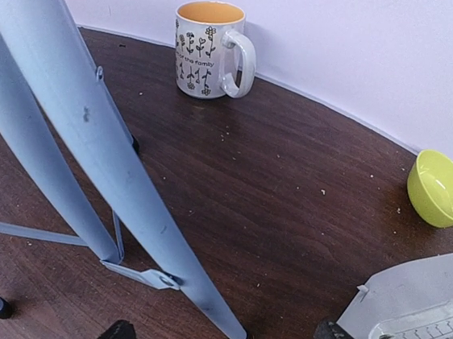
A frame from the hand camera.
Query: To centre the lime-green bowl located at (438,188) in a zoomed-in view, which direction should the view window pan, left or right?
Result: right
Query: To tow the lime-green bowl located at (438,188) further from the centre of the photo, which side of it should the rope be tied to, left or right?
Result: right
